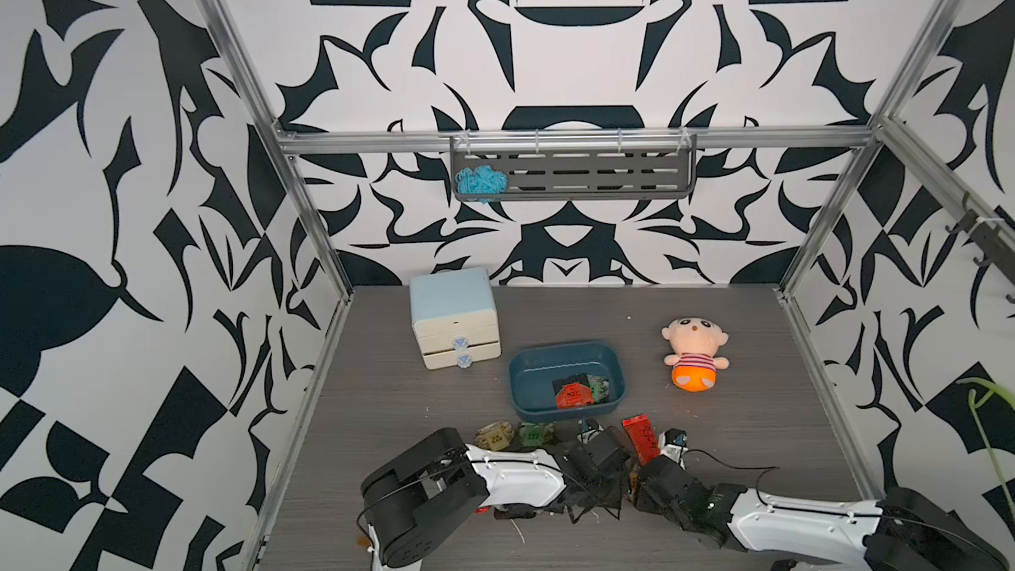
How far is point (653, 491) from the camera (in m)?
0.700
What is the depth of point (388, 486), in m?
0.494
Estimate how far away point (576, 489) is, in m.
0.649
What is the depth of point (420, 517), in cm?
47.4
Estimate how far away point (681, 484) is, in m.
0.681
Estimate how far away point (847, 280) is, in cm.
104.0
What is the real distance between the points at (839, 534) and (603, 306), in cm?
80.8
